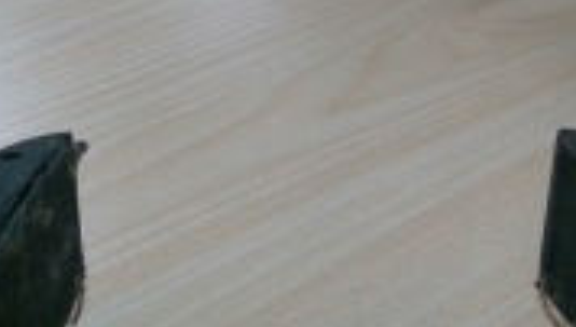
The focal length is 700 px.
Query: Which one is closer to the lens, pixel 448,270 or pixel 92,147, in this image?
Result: pixel 448,270
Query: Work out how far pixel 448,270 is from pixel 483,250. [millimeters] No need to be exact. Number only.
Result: 13
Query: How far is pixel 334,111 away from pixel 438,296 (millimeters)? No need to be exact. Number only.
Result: 82
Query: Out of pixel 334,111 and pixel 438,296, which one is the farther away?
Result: pixel 334,111
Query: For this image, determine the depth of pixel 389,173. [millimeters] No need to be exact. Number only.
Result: 211
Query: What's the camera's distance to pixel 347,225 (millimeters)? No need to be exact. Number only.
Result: 193
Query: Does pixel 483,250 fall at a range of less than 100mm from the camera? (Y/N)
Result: N
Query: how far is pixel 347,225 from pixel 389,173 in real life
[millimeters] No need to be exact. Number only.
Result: 26
